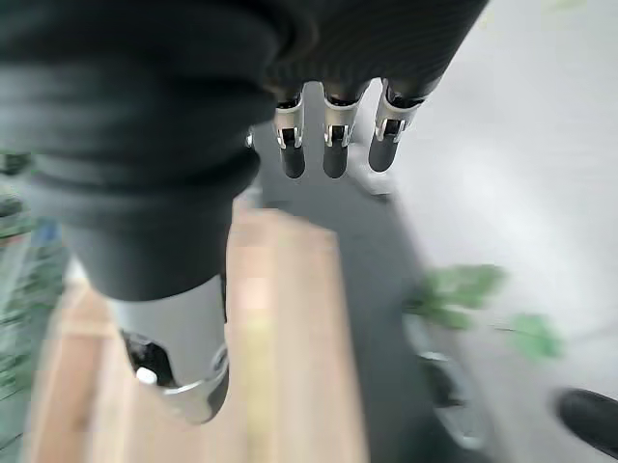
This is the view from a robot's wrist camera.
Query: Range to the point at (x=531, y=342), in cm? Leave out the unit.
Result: 53.3
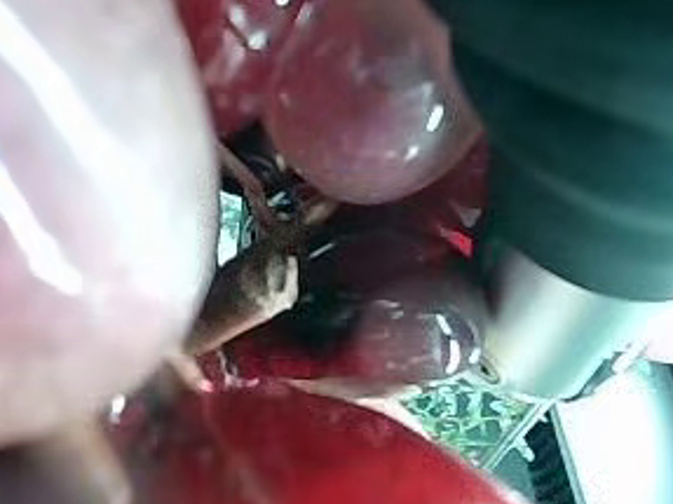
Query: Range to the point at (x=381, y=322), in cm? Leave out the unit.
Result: 9.0
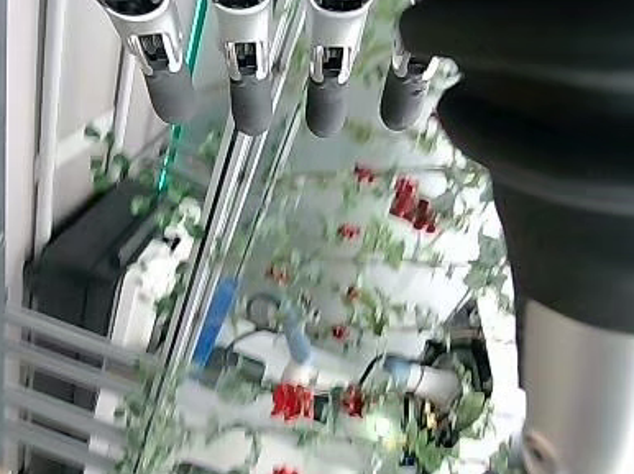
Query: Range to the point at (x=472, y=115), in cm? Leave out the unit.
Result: 7.4
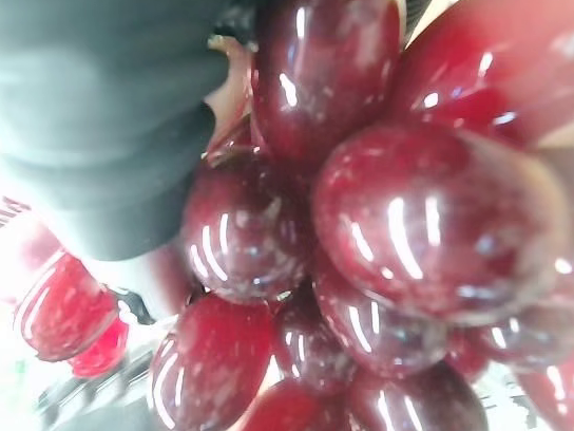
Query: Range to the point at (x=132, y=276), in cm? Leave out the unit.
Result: 7.2
